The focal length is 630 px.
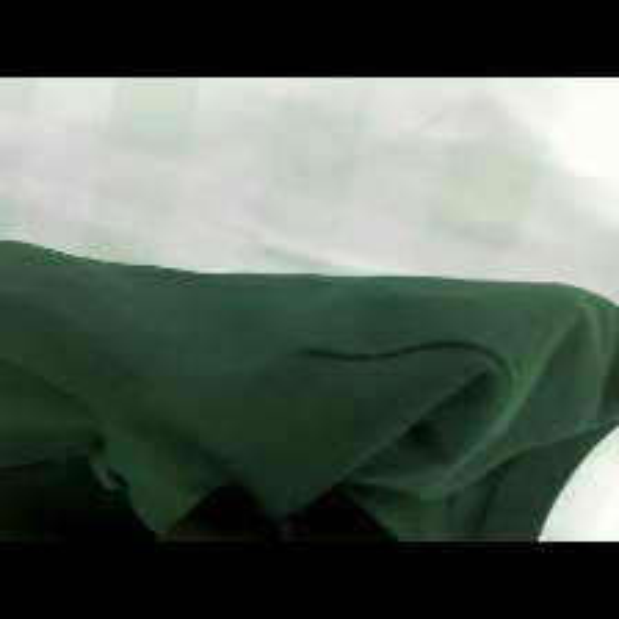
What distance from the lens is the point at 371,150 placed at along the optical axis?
0.29m

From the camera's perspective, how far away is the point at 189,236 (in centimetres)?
30.9

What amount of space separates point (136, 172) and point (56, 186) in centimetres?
4.2

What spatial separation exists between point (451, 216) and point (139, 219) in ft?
0.49

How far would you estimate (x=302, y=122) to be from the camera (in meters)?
0.29

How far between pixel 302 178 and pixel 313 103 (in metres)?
0.03

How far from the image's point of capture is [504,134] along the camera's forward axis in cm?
27.6

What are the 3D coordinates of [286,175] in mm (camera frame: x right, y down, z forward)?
(8, -79, 296)

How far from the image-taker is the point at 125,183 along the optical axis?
308 millimetres

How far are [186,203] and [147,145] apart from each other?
33 mm

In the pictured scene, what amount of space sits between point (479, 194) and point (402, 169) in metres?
0.04

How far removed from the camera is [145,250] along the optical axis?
0.31 meters

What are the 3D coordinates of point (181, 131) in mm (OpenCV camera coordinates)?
(-41, -101, 299)

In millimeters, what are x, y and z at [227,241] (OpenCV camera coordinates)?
(-20, -50, 306)

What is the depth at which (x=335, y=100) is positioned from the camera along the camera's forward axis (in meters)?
0.28

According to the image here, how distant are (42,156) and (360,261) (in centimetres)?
16.4

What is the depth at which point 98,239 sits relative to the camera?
0.32 meters

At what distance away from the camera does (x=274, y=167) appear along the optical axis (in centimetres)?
29.6
